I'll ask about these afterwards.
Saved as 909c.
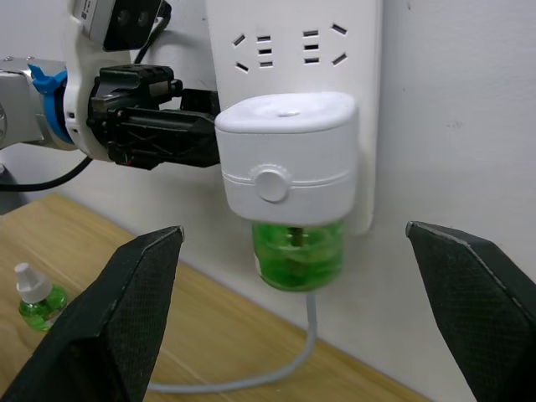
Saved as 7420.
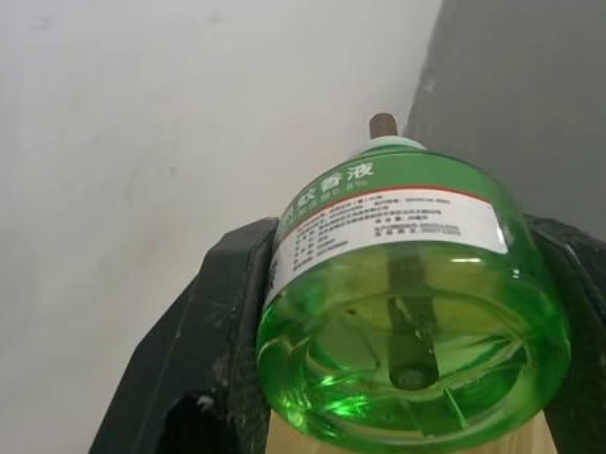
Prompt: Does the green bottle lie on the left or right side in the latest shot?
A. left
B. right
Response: B. right

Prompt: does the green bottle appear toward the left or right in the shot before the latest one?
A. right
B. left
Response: B. left

